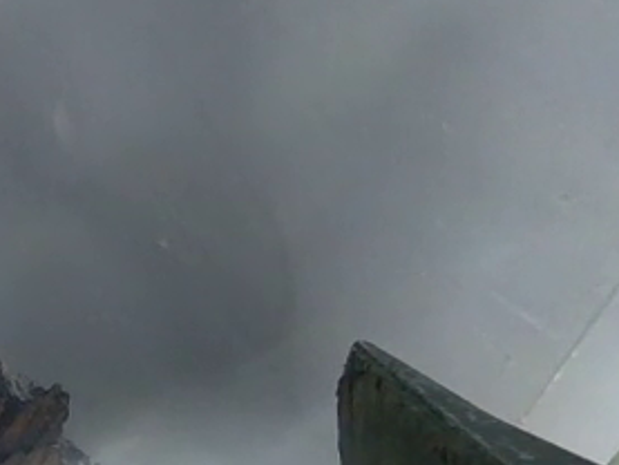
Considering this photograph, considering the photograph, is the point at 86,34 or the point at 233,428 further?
the point at 233,428

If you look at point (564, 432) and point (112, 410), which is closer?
point (112, 410)

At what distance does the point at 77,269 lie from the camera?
0.510 feet

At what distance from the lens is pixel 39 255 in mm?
152

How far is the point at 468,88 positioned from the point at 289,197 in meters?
0.04

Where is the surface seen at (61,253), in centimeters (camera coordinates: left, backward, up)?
(4.1, -15.4, -0.3)

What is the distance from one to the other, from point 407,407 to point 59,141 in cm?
6.9

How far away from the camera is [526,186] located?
19.0 centimetres

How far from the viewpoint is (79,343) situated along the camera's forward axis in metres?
0.16

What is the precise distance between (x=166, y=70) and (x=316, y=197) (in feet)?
0.12

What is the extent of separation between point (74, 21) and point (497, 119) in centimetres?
7.9

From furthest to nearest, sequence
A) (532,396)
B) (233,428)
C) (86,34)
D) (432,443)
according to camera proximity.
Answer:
(532,396)
(233,428)
(86,34)
(432,443)

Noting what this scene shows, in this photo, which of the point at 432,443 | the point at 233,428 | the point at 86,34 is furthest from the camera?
the point at 233,428

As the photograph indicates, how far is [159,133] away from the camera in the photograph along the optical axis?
157mm

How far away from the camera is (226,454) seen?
17.4cm

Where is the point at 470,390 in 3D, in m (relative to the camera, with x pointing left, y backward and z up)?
(-0.029, -0.194, -0.030)

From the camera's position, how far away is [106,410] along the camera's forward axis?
162 mm

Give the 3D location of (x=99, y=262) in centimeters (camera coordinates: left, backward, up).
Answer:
(3.5, -15.7, -0.5)

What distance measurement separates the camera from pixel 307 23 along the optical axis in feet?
0.54

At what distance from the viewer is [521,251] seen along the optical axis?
193 millimetres

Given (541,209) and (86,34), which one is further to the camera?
(541,209)

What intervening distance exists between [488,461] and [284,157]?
7.9cm

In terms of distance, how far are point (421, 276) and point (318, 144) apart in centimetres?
3.3
